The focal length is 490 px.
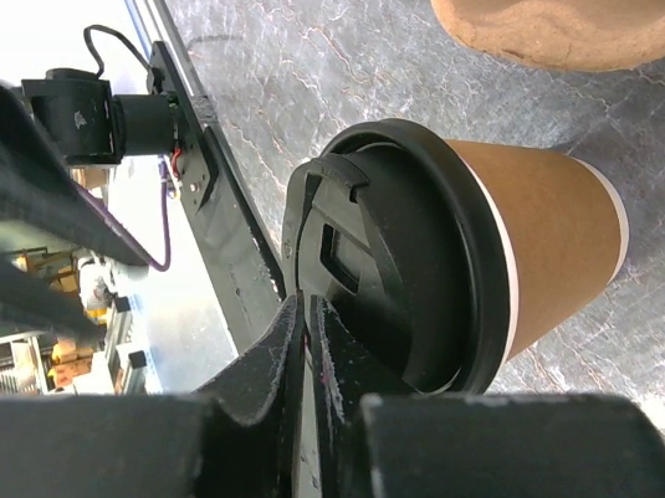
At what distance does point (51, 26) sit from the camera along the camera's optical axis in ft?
2.230

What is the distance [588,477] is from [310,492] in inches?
16.14

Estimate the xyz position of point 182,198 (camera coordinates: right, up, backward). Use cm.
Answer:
(-16.8, 5.7, -53.7)

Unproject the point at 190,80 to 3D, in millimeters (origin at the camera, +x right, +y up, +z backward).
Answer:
(-144, 172, -483)

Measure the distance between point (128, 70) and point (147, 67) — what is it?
119mm

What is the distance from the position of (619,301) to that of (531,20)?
10.7 cm

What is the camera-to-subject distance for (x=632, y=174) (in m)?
0.173

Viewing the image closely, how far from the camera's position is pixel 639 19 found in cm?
13.2

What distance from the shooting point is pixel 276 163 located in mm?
372

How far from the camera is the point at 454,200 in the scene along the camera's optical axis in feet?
0.374

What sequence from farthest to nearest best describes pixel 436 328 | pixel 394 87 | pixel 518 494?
pixel 394 87, pixel 436 328, pixel 518 494

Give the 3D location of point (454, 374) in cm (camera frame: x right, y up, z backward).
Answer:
(3.0, -3.1, -12.0)

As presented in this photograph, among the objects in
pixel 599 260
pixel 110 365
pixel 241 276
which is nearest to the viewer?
pixel 599 260

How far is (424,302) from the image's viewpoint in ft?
0.362

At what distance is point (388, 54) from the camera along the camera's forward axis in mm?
258

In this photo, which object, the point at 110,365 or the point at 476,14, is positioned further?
the point at 110,365

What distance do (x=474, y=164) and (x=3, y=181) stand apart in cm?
11.6

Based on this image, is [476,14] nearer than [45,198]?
No

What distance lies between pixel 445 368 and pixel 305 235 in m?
0.060

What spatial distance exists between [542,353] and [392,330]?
0.412ft

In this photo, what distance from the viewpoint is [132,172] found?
706mm

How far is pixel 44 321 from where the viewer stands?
124 millimetres
